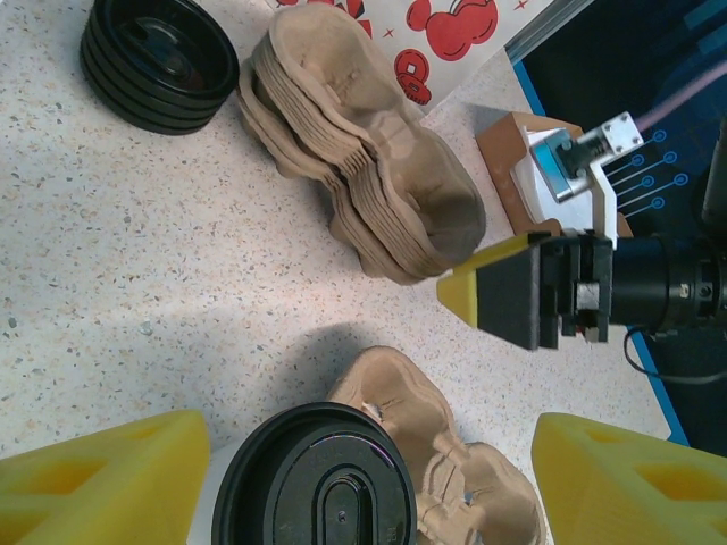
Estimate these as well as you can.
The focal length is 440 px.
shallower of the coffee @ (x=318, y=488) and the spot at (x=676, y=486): The spot at (x=676, y=486).
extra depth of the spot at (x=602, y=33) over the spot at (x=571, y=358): 17.0 centimetres.
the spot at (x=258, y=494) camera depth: 15.5 centimetres.
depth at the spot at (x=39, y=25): 28.7 centimetres.
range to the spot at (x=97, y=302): 25.2 centimetres.
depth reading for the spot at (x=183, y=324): 27.6 centimetres.
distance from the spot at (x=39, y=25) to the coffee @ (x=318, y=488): 33.5 centimetres.
